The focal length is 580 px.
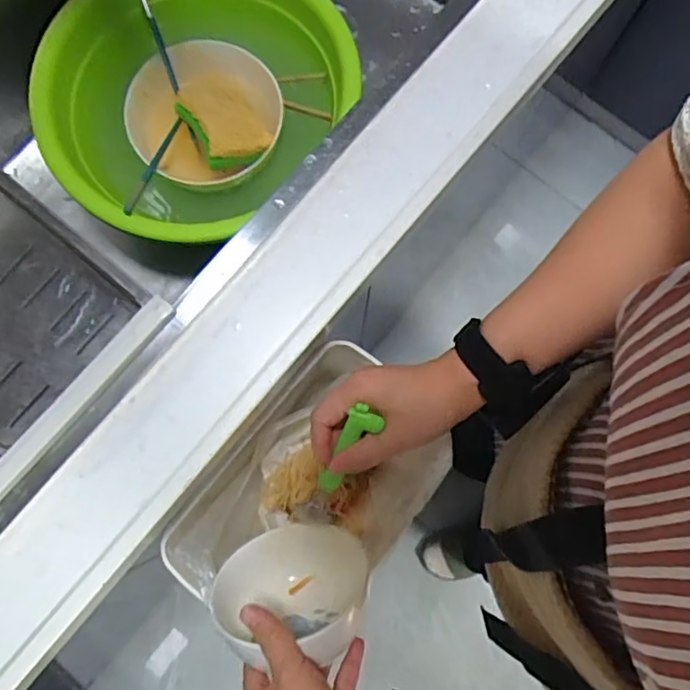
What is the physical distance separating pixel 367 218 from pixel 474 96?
139mm

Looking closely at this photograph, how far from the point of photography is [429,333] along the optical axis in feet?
4.257

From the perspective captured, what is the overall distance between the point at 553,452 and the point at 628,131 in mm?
1234

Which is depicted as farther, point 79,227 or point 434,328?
point 434,328

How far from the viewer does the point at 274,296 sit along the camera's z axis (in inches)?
18.14

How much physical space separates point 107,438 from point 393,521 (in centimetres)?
26.2

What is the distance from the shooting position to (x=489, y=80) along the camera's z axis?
491 millimetres

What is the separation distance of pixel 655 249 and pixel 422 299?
0.947 meters

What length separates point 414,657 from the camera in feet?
3.710

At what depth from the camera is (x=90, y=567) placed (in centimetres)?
41.2

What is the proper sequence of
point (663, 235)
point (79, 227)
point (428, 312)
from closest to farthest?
point (663, 235) < point (79, 227) < point (428, 312)

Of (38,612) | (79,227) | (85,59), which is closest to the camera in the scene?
(38,612)

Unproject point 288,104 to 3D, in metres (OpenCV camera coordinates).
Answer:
(-0.061, -0.256, 0.616)

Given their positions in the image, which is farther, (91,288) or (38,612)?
(91,288)

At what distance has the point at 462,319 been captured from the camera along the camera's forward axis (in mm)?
1311

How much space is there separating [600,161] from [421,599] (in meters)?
1.095

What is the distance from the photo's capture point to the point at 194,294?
0.455m

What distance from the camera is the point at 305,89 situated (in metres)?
0.622

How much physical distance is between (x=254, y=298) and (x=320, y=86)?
0.958 ft

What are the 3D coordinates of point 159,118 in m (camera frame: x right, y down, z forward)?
(-0.195, -0.237, 0.607)

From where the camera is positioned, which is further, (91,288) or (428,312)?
(428,312)

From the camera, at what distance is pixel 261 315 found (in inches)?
18.03

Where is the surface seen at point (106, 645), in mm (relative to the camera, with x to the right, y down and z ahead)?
(-451, 568, 1095)
